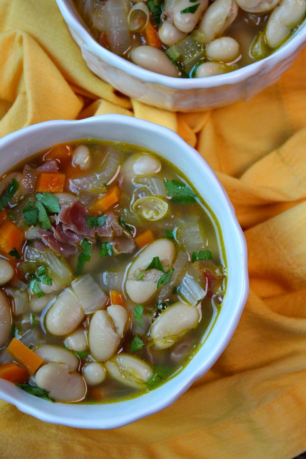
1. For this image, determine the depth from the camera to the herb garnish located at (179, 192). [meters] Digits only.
0.26
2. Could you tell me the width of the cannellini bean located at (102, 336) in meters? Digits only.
0.01
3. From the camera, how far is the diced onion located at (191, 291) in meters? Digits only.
0.25
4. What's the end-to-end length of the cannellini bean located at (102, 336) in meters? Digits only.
0.02
